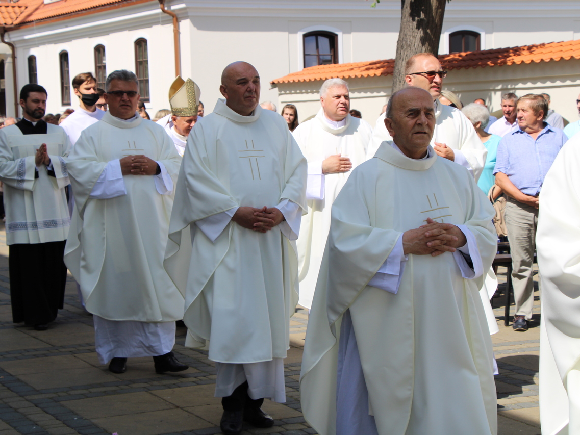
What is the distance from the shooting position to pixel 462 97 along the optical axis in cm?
1768

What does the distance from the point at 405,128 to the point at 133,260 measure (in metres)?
2.88

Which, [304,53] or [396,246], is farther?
[304,53]

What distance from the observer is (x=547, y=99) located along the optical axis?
8030mm

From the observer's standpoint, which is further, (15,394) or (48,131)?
(48,131)

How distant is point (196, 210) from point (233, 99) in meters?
0.74

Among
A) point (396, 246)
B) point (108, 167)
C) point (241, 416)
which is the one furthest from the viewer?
point (108, 167)

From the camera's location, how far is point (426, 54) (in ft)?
16.7

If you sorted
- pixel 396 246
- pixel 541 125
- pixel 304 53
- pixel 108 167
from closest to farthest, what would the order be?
1. pixel 396 246
2. pixel 108 167
3. pixel 541 125
4. pixel 304 53

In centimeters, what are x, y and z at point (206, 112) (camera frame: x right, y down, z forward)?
(-276, -349, 2528)

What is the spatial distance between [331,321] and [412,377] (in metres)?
0.46

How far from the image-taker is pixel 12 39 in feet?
100

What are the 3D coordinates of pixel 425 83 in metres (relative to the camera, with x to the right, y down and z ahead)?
(0.89, -0.88, 4.97)

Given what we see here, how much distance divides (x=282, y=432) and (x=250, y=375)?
14.7 inches

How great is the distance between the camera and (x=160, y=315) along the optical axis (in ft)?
18.5

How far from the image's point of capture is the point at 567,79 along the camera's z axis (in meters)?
15.6

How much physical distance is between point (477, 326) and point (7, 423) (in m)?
2.81

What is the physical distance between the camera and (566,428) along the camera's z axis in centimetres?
282

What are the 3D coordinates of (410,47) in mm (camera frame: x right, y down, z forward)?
(2071, -2910, 12970)

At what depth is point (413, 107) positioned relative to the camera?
11.6 ft

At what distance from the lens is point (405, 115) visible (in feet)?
11.6

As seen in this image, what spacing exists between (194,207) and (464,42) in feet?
77.4

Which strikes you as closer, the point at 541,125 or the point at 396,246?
the point at 396,246
